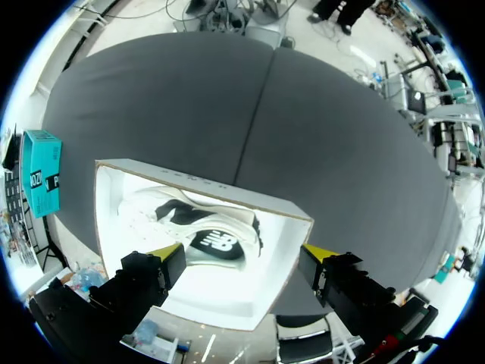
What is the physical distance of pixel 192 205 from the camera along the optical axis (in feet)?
0.863

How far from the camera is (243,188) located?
30.2 centimetres

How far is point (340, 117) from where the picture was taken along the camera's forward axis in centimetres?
28.1

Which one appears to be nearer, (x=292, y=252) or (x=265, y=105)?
(x=292, y=252)

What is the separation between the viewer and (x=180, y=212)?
0.239 meters

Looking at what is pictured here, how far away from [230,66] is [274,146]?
0.635 ft

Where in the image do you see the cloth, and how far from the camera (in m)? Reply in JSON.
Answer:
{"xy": [254, 122], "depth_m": 0.284}

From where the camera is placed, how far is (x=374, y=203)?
0.310 metres

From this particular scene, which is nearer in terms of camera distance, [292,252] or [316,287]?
[316,287]

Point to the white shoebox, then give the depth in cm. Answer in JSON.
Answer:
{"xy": [284, 251], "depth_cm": 27.6}

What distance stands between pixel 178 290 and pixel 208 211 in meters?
0.256

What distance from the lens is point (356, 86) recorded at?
0.267 metres

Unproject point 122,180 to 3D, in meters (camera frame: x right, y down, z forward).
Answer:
(-0.270, -0.014, 0.286)

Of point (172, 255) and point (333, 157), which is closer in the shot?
point (172, 255)

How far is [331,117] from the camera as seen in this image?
0.281m

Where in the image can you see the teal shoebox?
(42, 183)

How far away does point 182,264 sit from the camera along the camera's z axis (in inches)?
3.87

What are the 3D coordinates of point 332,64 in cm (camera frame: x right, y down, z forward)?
(21.7, -29.8, 25.9)

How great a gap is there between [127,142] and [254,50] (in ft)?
1.154

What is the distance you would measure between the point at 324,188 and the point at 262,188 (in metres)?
0.133

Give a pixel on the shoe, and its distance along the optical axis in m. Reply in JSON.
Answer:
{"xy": [197, 228], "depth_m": 0.216}
